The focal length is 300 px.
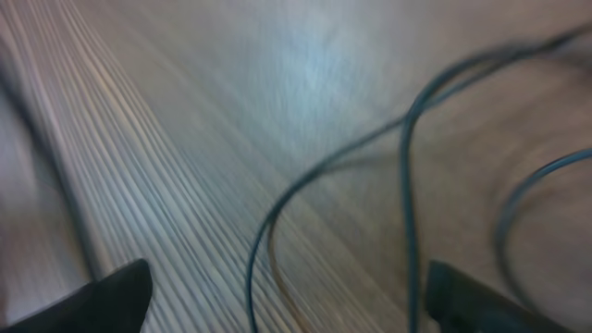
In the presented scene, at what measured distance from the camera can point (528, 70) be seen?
14.6cm

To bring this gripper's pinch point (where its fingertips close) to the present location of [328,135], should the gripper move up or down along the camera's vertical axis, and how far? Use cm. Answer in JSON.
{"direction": "up", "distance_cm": 5.3}

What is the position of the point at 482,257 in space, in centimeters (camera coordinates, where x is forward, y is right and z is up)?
(13.6, 8.6, -4.2)

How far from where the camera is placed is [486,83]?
15.2cm

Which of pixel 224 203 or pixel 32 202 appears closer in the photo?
pixel 224 203

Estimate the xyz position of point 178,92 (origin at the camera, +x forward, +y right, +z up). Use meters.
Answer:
(0.238, -0.092, 0.059)

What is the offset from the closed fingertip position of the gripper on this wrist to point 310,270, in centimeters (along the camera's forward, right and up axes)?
(7.0, 1.0, -2.3)

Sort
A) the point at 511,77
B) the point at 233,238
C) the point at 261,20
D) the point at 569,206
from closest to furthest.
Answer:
the point at 569,206 < the point at 511,77 < the point at 233,238 < the point at 261,20

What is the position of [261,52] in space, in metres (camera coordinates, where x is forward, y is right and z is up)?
(0.214, -0.023, 0.081)

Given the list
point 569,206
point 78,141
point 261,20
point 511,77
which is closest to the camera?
point 569,206

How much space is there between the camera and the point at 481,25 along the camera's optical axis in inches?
6.29

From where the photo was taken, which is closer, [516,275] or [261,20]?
[516,275]

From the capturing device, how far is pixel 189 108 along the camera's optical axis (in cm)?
22.9

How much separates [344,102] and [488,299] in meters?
0.133

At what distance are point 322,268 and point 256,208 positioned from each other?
2.12 inches

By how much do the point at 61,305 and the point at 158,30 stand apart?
264 millimetres

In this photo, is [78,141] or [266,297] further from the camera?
[78,141]

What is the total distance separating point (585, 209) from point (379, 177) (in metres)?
0.086

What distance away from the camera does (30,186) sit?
0.289 m

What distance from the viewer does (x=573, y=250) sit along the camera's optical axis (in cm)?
12.4

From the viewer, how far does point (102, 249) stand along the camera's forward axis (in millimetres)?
231

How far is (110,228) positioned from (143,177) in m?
0.049

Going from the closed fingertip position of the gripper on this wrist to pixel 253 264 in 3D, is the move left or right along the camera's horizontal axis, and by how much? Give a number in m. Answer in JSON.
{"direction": "left", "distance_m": 0.023}

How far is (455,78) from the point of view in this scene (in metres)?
0.159

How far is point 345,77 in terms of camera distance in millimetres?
184

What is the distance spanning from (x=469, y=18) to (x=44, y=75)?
15.98 inches

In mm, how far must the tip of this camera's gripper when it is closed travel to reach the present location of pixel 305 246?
75
